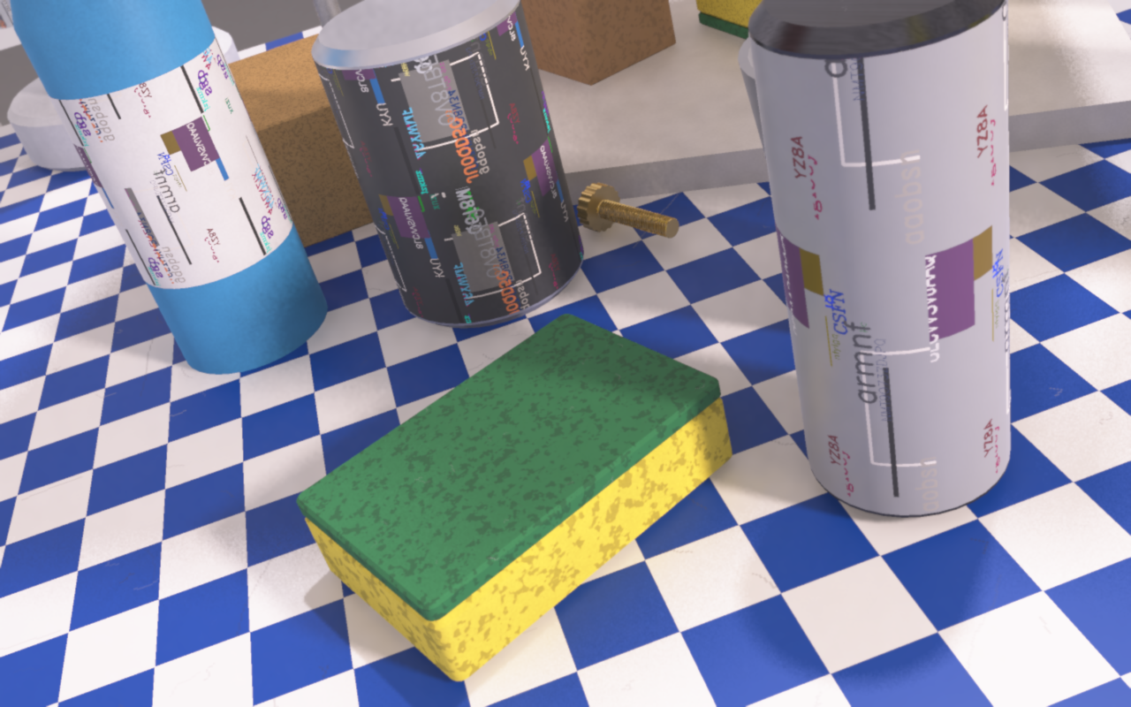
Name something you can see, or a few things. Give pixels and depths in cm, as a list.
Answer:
- can [453, 155]: 37.4 cm
- bolt [609, 212]: 44.4 cm

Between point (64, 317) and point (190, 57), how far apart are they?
7.21 inches

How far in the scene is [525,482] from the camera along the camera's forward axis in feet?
0.964

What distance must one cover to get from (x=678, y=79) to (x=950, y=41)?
318 millimetres

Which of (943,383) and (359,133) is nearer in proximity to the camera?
(943,383)

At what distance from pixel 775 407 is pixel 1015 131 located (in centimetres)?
17.1

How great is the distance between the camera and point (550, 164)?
1.315 feet

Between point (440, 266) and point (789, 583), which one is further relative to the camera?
point (440, 266)

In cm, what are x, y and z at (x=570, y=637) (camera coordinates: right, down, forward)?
(0.1, 7.3, 28.7)

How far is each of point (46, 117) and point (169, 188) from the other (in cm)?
31.2

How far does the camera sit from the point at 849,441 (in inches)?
11.07

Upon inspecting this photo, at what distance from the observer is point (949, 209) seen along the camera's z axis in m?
0.238

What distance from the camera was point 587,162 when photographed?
18.75 inches

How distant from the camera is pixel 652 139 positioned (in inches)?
18.90

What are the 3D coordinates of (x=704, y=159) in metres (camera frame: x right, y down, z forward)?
(0.057, -0.079, 0.457)

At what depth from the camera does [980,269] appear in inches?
9.84

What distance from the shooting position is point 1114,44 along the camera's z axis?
0.453 metres

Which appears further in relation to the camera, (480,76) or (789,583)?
(480,76)
